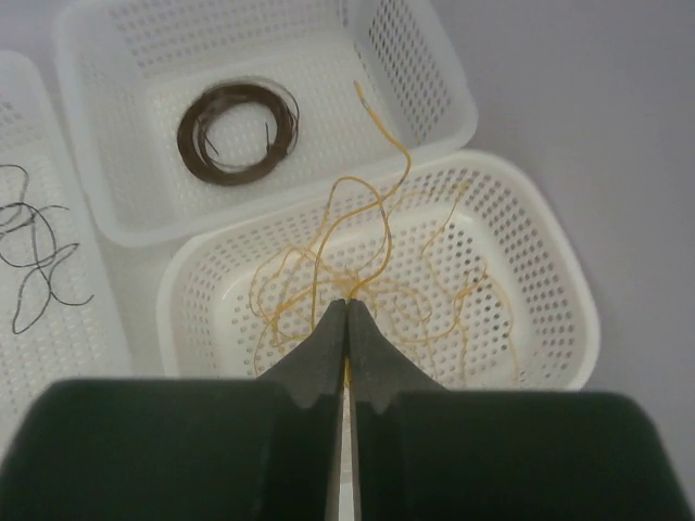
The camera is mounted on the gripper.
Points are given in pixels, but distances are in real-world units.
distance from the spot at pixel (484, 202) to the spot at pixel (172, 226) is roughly 303 mm
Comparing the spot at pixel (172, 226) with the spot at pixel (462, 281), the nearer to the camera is the spot at pixel (172, 226).
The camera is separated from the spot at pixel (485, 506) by 28 mm.
